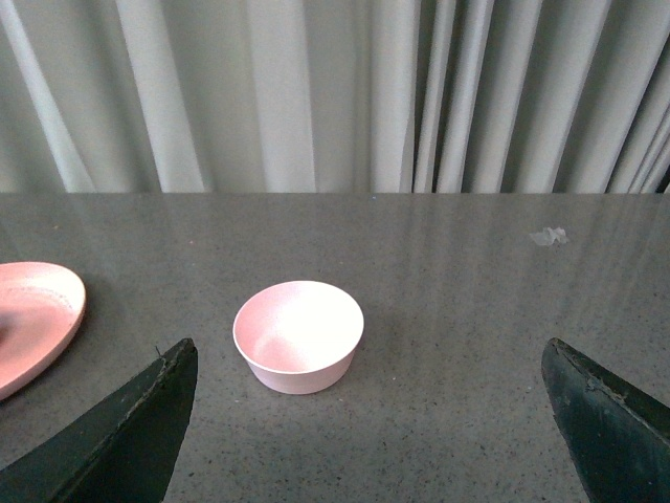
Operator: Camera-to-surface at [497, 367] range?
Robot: 39.5 cm
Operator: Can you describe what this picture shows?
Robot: A pink bowl sits on a dark speckled surface with a pink dish partly in view at the left, a small crumpled scrap at the right, a pale grey curtain behind, and two dark gripper fingers in the foreground.
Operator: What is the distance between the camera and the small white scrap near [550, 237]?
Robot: 59.6 cm
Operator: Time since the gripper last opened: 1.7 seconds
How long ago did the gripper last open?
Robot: The gripper last opened 1.7 seconds ago.
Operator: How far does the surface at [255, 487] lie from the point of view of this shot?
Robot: 30.2 cm
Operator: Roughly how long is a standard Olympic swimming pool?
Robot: 50 metres
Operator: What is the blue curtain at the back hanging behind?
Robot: The curtain at the back is not blue but pale grey, and it hangs behind the dark speckled surface.
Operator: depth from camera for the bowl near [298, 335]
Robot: 43.2 cm
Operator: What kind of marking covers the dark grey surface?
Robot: The dark grey surface is covered with fine, pale speckles.
